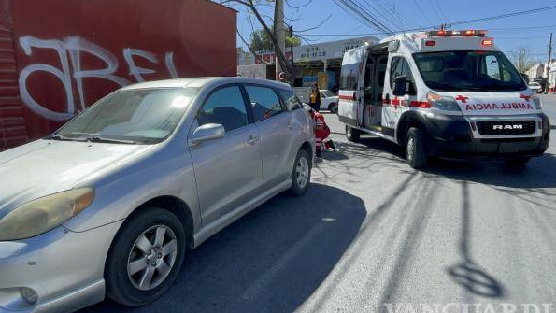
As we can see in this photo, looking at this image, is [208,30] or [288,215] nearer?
[288,215]

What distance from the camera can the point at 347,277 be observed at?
3.31m

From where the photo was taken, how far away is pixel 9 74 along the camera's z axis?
5922 mm

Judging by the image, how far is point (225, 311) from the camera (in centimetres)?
286

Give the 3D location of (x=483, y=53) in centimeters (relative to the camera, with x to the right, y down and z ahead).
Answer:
(364, -182, 718)

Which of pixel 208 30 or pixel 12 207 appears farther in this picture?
pixel 208 30

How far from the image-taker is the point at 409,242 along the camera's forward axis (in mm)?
3990

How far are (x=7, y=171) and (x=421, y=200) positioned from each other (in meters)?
4.61

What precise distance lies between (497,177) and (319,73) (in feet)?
91.2

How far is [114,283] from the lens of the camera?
8.60 ft

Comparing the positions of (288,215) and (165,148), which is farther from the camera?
(288,215)

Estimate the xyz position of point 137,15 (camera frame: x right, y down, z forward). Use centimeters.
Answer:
(-297, -299, 831)

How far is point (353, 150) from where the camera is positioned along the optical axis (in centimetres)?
933

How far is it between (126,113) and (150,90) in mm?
405

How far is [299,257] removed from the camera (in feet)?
12.0

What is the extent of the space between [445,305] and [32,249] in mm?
2705

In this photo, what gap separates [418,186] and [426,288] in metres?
3.09

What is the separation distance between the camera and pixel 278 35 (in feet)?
38.0

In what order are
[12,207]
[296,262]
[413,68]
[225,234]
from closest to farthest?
1. [12,207]
2. [296,262]
3. [225,234]
4. [413,68]

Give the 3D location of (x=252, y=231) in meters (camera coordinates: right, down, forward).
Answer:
(-0.27, 0.80, 4.31)

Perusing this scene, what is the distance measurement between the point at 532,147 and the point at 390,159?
252 centimetres

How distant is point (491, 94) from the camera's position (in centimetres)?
639

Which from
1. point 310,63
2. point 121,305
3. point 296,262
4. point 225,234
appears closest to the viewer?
point 121,305
